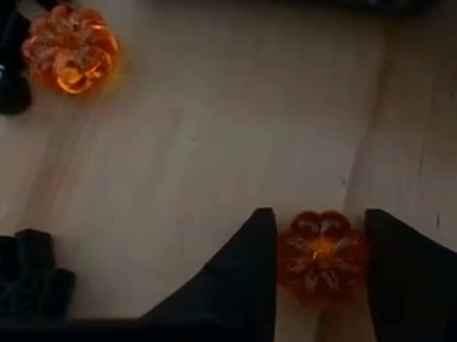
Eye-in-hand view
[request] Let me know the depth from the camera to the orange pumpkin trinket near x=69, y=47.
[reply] about 0.116 metres
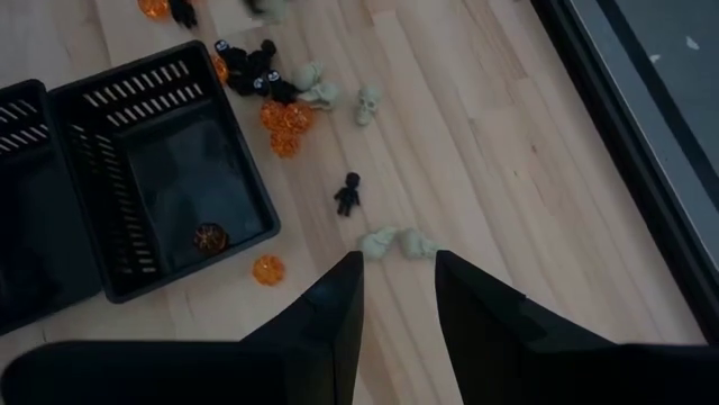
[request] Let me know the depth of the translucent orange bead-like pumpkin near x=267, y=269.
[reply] about 0.272 metres
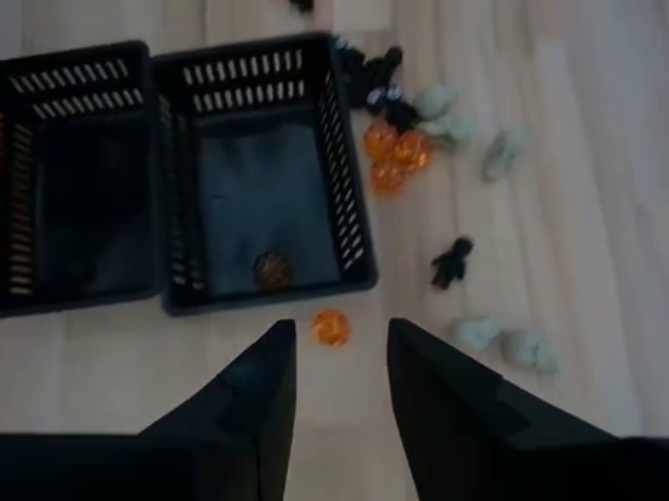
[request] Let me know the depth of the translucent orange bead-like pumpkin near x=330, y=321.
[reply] about 0.279 metres
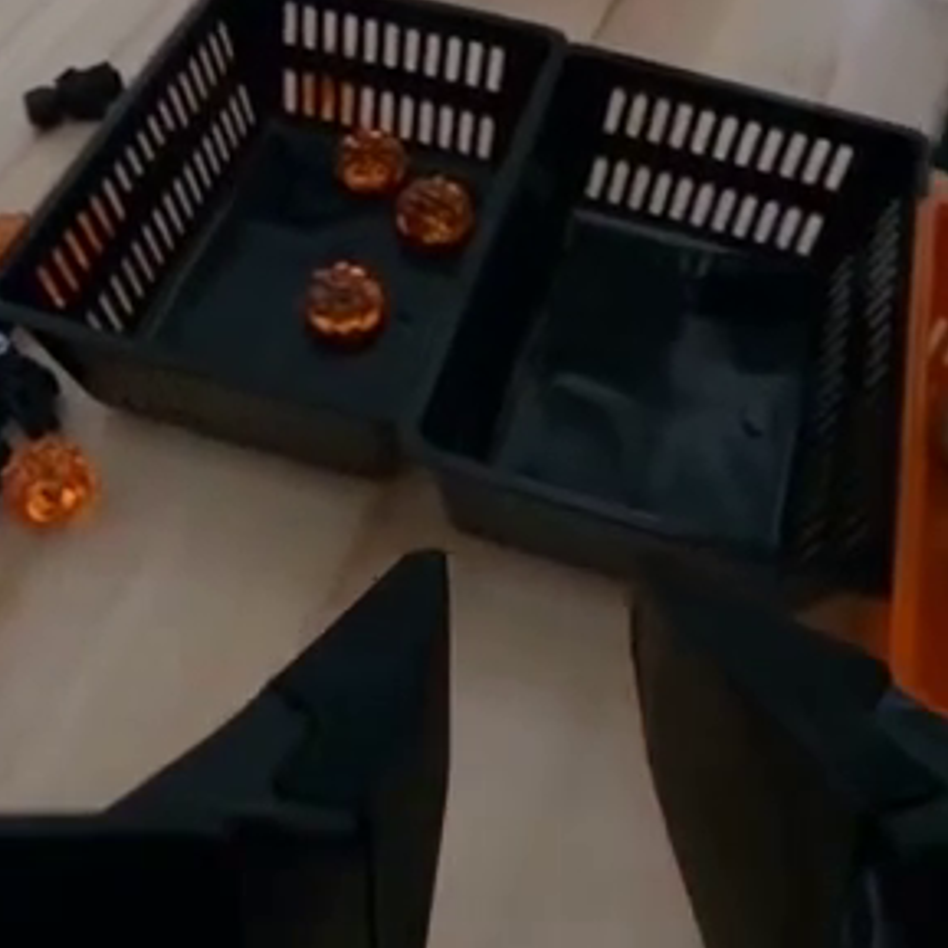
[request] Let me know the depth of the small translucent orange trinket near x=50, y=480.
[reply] about 0.278 metres
